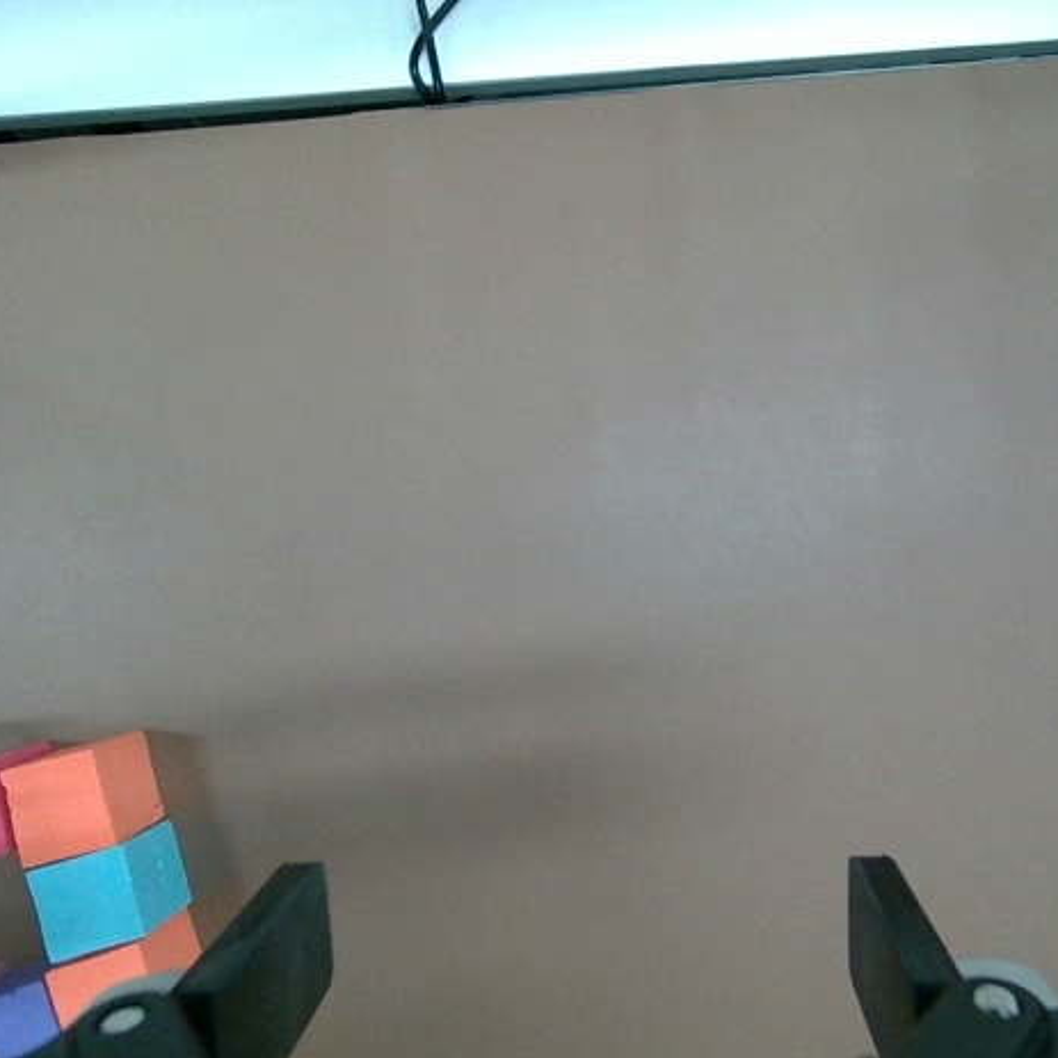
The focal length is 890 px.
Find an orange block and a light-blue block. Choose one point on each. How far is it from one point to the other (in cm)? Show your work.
Orange block: pixel (87, 798), depth ~ 53.9 cm
Light-blue block: pixel (99, 901), depth ~ 53.5 cm
Gap across the image ~ 6.3 cm
Depth gap = 53.9 - 53.5 = 0.4 cm
Total distance = sqrt(gap across the image**2 + depth gap**2) = sqrt(6.3**2 + 0.4**2) = 6.3 cm
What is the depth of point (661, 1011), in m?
0.604
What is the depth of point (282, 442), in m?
0.601
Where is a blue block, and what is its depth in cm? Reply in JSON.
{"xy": [12, 1015], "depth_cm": 53.2}
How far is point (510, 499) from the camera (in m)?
0.604
